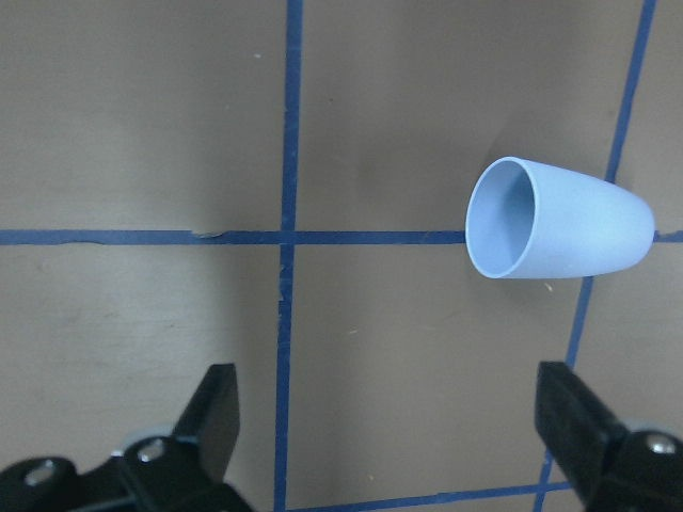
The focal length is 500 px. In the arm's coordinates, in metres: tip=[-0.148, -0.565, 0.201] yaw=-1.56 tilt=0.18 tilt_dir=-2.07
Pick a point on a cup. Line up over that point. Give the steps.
Cup: at (541, 221)
Going straight down, the gripper lands at: (327, 228)
Gap right in the image ≈ 0.119 m
Gap up in the image ≈ 0.016 m
Image right, in the arm's axes = (cos(yaw), sin(yaw)) = (cos(-1.56), sin(-1.56)) = (0.011, -1.000)
Image up, in the arm's axes = (-sin(yaw), cos(yaw)) = (1.000, 0.011)
Move = gap right · image right + gap up · image up = 0.119 · (0.011, -1.000) + 0.016 · (1.000, 0.011) = (0.017, -0.119) m
New position = tip + move = (-0.148, -0.565) + (0.017, -0.119) = (-0.131, -0.684) m
Distance to move = √(0.017² + (-0.119)²) = 0.120 m
Lined up to begin with (within 0.02 m)? 0.120 ≥ 0.02, so no
